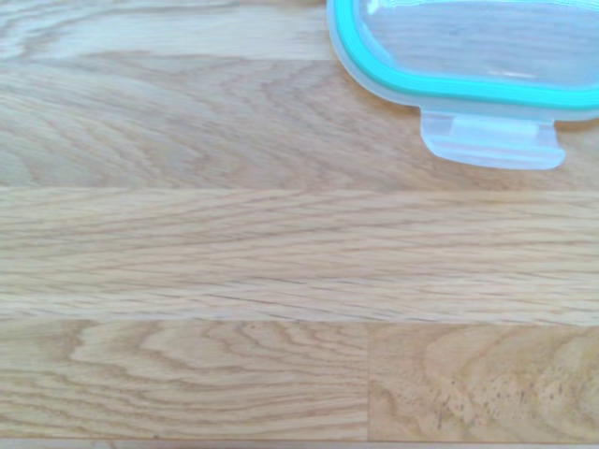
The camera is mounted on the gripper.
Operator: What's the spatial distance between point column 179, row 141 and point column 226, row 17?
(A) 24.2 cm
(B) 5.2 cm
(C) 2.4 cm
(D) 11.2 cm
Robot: B
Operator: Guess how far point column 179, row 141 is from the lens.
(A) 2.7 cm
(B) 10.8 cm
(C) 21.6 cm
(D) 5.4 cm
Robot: C
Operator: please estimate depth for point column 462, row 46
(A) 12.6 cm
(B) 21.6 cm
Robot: B
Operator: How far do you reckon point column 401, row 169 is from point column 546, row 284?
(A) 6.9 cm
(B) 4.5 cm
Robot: A
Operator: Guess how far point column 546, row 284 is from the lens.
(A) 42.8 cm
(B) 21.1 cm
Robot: B
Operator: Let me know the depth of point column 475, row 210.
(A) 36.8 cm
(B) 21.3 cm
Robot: B
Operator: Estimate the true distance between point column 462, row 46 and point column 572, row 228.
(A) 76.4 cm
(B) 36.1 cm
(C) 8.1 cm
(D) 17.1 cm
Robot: C
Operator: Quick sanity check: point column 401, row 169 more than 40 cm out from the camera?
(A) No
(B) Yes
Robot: A
